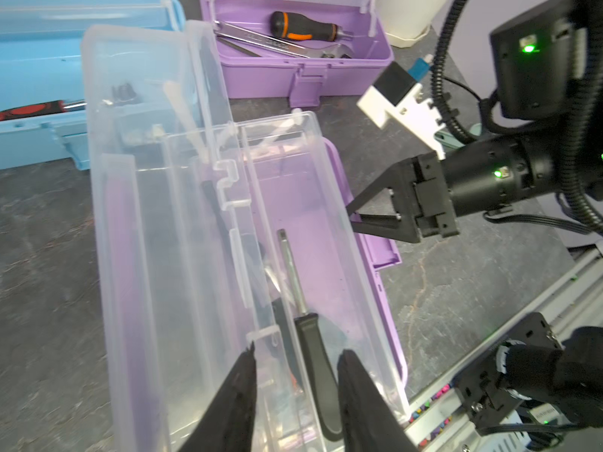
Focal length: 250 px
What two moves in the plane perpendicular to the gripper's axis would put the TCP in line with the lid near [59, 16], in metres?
0.269 metres left, then 0.156 metres up

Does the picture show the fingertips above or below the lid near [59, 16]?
below

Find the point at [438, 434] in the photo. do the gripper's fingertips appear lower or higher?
higher

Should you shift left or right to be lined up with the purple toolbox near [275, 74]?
left

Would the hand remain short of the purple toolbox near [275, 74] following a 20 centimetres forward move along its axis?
yes

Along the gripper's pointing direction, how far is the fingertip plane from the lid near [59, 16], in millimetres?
302 millimetres

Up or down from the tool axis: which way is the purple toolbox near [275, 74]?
up

